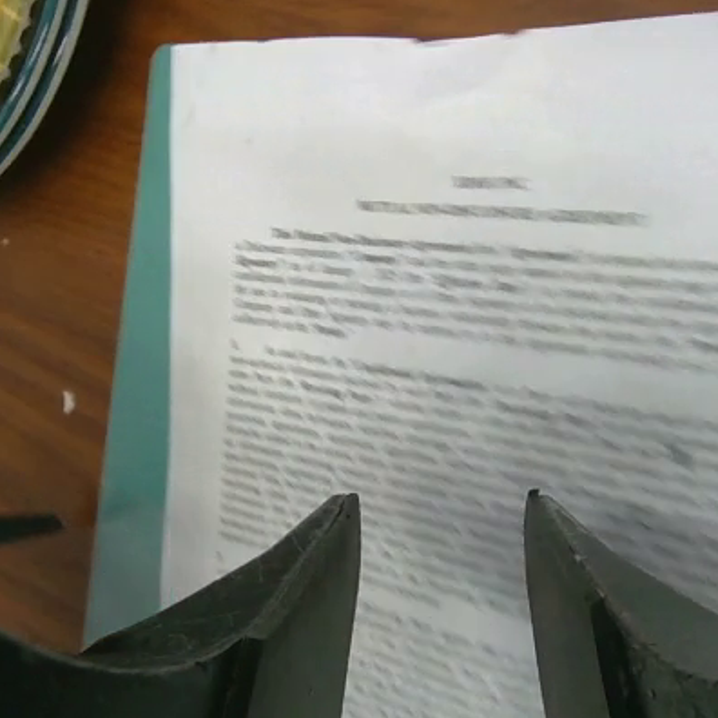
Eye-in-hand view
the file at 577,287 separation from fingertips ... 0.06 meters
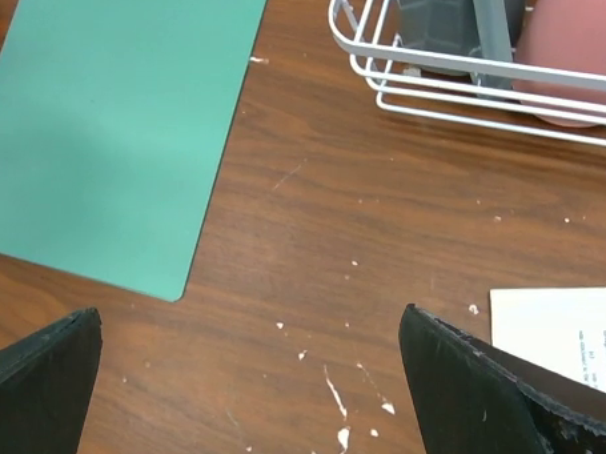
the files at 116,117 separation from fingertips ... 0.34 meters
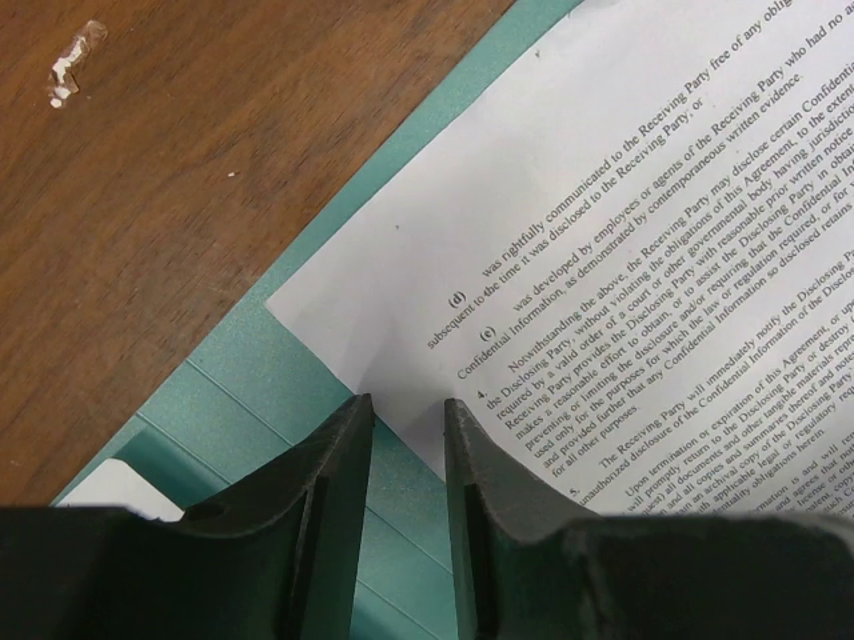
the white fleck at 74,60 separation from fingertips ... 0.12 meters
